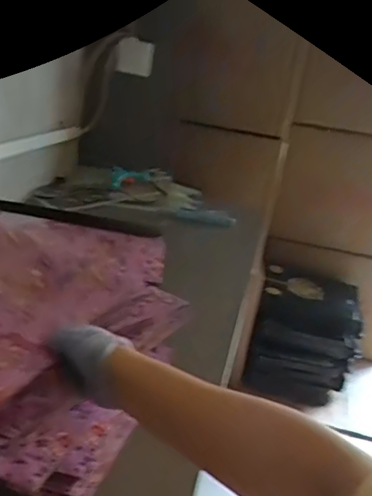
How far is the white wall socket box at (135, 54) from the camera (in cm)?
138.1
